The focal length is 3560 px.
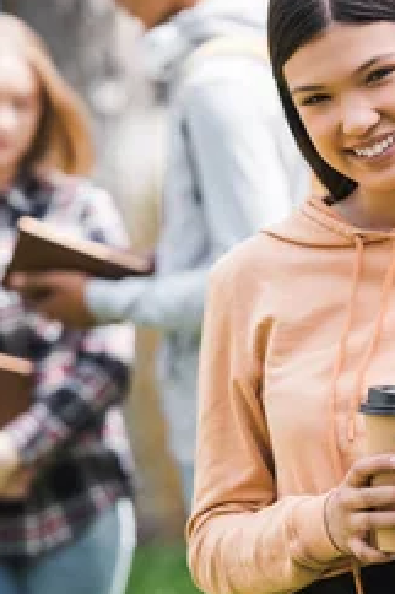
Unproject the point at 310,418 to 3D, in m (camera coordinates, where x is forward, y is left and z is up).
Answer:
(4.28, -0.14, -0.15)

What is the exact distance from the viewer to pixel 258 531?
4.31 m

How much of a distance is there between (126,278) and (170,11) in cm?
54

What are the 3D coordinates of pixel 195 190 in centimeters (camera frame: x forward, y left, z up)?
(687, 0, 21)

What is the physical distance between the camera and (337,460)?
14.0 ft

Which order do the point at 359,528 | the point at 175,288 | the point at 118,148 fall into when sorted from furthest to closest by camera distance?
the point at 118,148, the point at 175,288, the point at 359,528

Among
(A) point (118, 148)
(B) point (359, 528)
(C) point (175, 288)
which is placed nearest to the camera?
(B) point (359, 528)

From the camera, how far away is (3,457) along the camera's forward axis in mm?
7428

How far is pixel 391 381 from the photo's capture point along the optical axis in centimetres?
418

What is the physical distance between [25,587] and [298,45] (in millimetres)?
3497

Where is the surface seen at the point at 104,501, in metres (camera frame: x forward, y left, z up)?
(7.69, 0.20, -0.44)

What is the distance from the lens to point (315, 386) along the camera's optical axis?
4.28 m

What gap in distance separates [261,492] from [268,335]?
0.22 meters

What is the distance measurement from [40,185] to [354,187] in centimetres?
340

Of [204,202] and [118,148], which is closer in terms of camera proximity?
[204,202]

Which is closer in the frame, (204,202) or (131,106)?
(204,202)

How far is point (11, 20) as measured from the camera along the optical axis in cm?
803

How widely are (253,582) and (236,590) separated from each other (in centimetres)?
8

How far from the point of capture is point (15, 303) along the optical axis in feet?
25.3

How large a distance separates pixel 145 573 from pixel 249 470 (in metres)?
10.8

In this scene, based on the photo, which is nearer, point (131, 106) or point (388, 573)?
point (388, 573)

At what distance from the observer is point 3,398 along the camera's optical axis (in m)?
7.57

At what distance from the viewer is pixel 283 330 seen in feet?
14.3
